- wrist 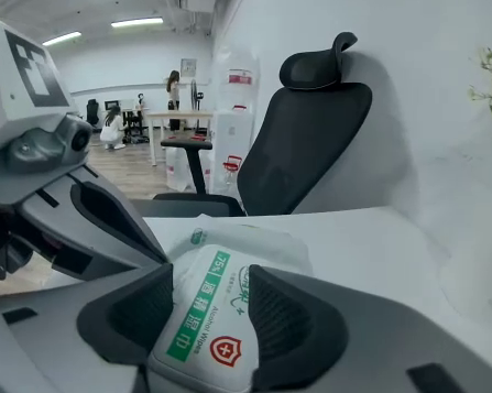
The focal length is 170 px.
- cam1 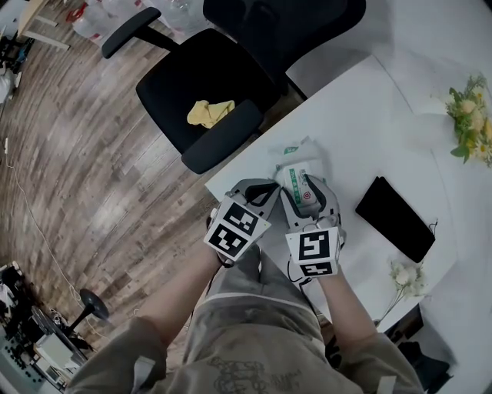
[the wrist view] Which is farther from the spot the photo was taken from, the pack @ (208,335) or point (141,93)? point (141,93)
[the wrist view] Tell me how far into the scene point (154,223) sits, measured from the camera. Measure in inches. 7.8 inches
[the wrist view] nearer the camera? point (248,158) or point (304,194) point (304,194)
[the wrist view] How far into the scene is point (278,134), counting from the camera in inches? 24.1 inches
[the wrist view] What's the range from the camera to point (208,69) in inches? 160.4 inches
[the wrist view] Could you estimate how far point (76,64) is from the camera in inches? 99.0 inches
